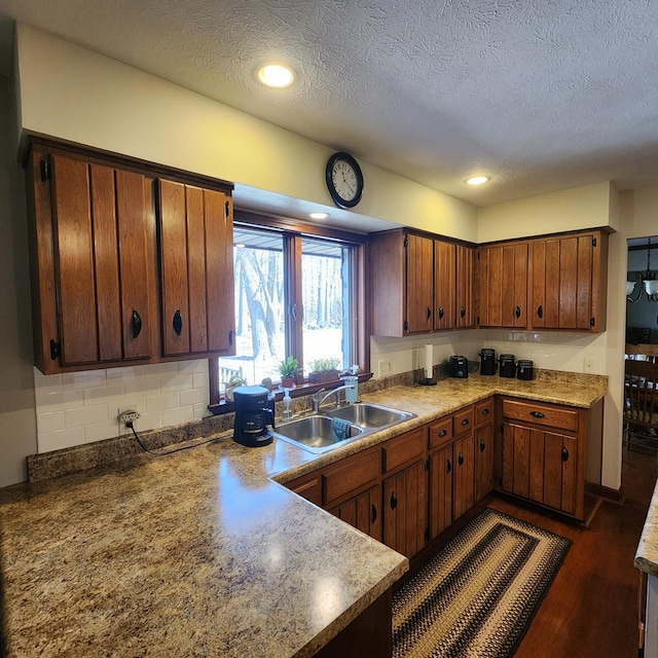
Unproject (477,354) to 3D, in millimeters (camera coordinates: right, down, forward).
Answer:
(1534, 260, 3848)

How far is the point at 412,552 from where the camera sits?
7.40 ft

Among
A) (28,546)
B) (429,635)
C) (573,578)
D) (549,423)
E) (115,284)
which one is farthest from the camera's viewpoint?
(549,423)

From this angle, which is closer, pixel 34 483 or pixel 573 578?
pixel 34 483

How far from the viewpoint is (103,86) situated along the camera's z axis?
1352 millimetres

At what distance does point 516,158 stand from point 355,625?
8.35 feet

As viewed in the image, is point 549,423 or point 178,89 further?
point 549,423

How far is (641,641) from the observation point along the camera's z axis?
1179 millimetres

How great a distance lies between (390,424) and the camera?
215cm

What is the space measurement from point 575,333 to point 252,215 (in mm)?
2747

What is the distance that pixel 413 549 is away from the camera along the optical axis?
226 cm

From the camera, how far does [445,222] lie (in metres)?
3.06

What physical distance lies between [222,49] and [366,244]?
5.73 feet

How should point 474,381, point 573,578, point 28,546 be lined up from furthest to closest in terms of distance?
point 474,381
point 573,578
point 28,546

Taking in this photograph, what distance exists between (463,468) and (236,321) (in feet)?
6.26

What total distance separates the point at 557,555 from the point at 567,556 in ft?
0.19

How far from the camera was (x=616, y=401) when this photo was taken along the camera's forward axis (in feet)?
9.94

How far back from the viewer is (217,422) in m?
1.98

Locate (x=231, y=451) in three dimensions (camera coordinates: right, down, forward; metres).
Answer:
(-0.46, 0.58, 1.77)

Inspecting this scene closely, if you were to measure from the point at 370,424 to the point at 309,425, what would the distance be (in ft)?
1.53

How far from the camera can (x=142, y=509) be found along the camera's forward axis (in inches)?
49.9

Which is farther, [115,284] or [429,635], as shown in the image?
[429,635]

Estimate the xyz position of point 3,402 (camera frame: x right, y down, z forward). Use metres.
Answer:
(-1.24, 0.28, 1.42)
